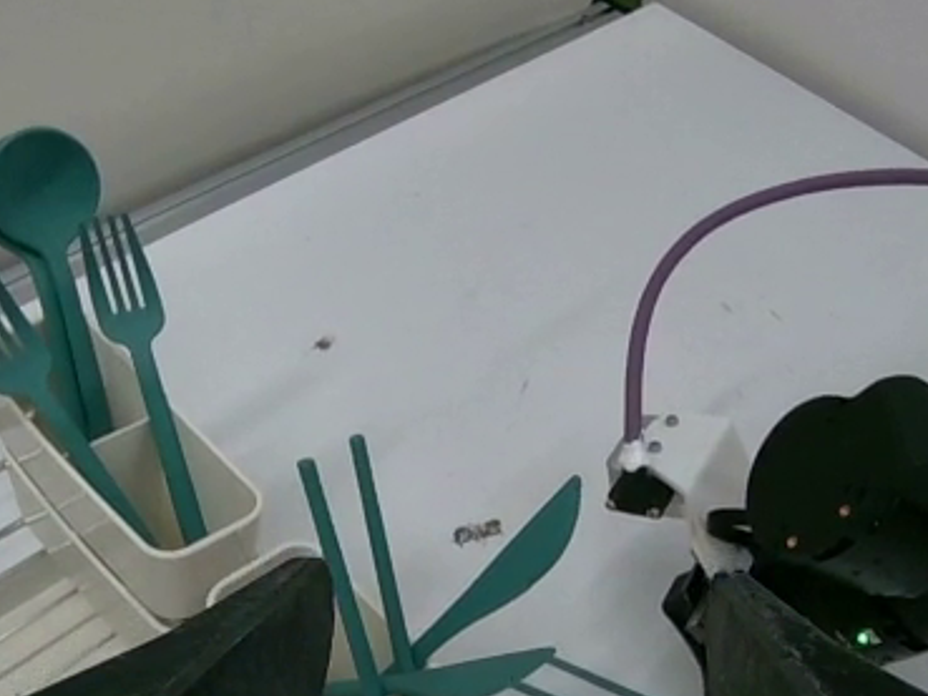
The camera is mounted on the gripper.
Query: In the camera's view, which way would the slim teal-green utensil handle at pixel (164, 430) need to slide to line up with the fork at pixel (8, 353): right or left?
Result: Left
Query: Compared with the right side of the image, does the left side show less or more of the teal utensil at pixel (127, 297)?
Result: More
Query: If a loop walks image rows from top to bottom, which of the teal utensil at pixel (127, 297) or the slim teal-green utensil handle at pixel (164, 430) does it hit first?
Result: The teal utensil
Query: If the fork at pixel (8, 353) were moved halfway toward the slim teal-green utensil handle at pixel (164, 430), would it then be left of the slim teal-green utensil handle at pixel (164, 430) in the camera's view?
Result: Yes
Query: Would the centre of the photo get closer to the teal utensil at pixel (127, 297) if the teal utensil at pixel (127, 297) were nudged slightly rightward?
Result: Yes
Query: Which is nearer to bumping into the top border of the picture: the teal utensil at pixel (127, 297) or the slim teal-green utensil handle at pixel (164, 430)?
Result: The teal utensil
